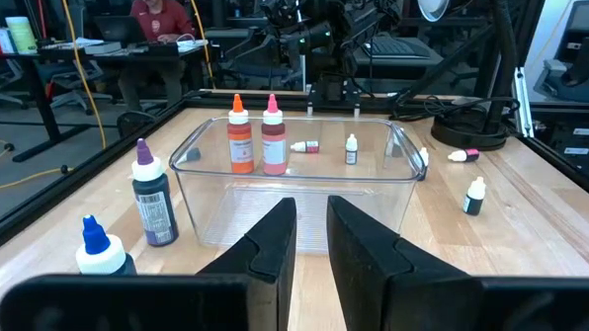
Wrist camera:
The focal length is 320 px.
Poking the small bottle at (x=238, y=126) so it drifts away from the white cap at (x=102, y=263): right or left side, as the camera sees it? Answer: Left
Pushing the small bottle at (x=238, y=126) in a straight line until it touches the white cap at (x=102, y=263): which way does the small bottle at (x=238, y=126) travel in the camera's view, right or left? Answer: Left
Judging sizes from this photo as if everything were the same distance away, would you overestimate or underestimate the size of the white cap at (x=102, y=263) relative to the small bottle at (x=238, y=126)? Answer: Overestimate
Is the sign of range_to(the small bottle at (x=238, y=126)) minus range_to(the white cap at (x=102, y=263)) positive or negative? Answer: Positive
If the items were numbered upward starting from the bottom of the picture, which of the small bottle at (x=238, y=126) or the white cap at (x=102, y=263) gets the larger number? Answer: The small bottle
